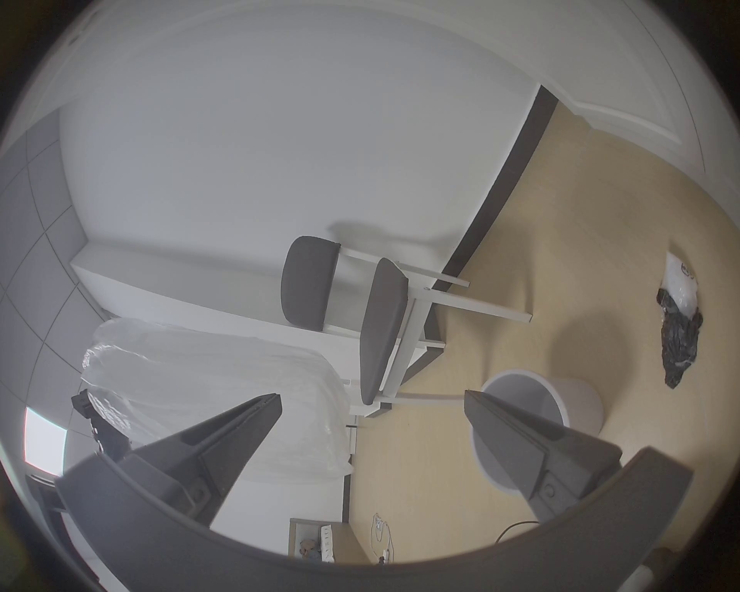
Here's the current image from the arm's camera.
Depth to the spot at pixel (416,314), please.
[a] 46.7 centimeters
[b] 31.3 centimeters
[a] 46.7 centimeters

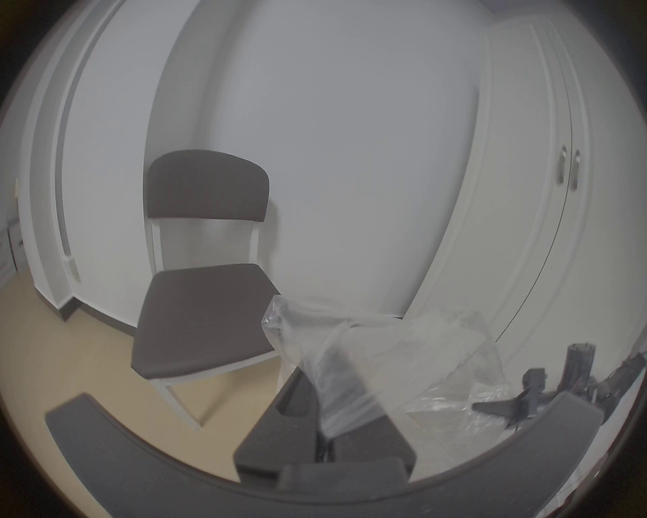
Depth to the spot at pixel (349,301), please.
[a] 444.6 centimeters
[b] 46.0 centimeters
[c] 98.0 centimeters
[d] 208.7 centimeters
[c] 98.0 centimeters

